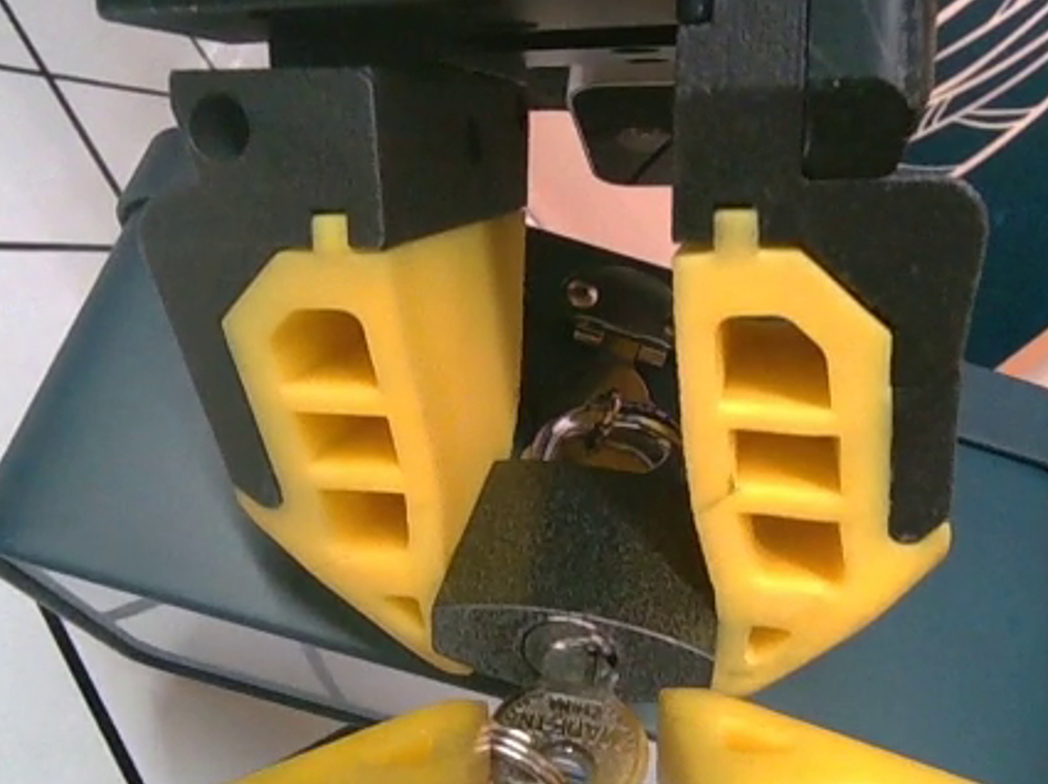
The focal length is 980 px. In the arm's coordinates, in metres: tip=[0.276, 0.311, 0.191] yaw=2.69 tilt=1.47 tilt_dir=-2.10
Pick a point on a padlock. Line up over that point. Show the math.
Padlock: pixel (573, 588)
Going straight down, the gripper lands at: (573, 744)
Error right in the image ≈ -0.002 m
Error up in the image ≈ 0.017 m
Image right, in the arm's axes = (cos(yaw), sin(yaw)) = (cos(2.69), sin(2.69)) = (-0.900, 0.436)
Image up, in the arm's axes = (-sin(yaw), cos(yaw)) = (-0.436, -0.900)
Move = error right × image right + error up × image up = -0.002 × (-0.900, 0.436) + 0.017 × (-0.436, -0.900) = (-0.006, -0.016) m
Target = tip + move = (0.276, 0.311) + (-0.006, -0.016) = (0.270, 0.295) m
Distance to move = √((-0.006)² + (-0.016)²) = 0.017 m
Lined up before the move (within 0.02 m)? 0.017 < 0.02, so yes
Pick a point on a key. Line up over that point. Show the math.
Key: pixel (558, 730)
Going straight down, the gripper lands at: (573, 744)
Error right in the image ≈ -0.003 m
Error up in the image ≈ -0.001 m
Image right, in the arm's axes = (cos(yaw), sin(yaw)) = (cos(2.69), sin(2.69)) = (-0.900, 0.436)
Image up, in the arm's axes = (-sin(yaw), cos(yaw)) = (-0.436, -0.900)
Move = error right × image right + error up × image up = -0.003 × (-0.900, 0.436) + (-0.001) × (-0.436, -0.900) = (0.003, 0.000) m
Target = tip + move = (0.276, 0.311) + (0.003, 0.000) = (0.279, 0.311) m
Distance to move = √(0.003² + 0.000²) = 0.003 m
Lined up before the move (within 0.02 m)? 0.003 < 0.02, so yes
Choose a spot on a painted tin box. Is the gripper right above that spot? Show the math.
Painted tin box: pixel (62, 489)
Going straight down, the gripper lands at: (573, 744)
Error right in the image ≈ -0.051 m
Error up in the image ≈ 0.046 m
Image right, in the arm's axes = (cos(yaw), sin(yaw)) = (cos(2.69), sin(2.69)) = (-0.900, 0.436)
Image up, in the arm's axes = (-sin(yaw), cos(yaw)) = (-0.436, -0.900)
Move = error right × image right + error up × image up = -0.051 × (-0.900, 0.436) + 0.046 × (-0.436, -0.900) = (0.026, -0.064) m
Target = tip + move = (0.276, 0.311) + (0.026, -0.064) = (0.302, 0.247) m
Distance to move = √(0.026² + (-0.064)²) = 0.069 m
Lined up (within 0.02 m)? 0.069 ≥ 0.02, so no
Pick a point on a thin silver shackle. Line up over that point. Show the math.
Thin silver shackle: pixel (607, 440)
Going straight down, the gripper lands at: (573, 744)
Error right in the image ≈ 0.007 m
Error up in the image ≈ 0.052 m
Image right, in the arm's axes = (cos(yaw), sin(yaw)) = (cos(2.69), sin(2.69)) = (-0.900, 0.436)
Image up, in the arm's axes = (-sin(yaw), cos(yaw)) = (-0.436, -0.900)
Move = error right × image right + error up × image up = 0.007 × (-0.900, 0.436) + 0.052 × (-0.436, -0.900) = (-0.029, -0.044) m
Target = tip + move = (0.276, 0.311) + (-0.029, -0.044) = (0.247, 0.267) m
Distance to move = √((-0.029)² + (-0.044)²) = 0.053 m
Lined up before the move (within 0.02 m)? 0.053 ≥ 0.02, so no
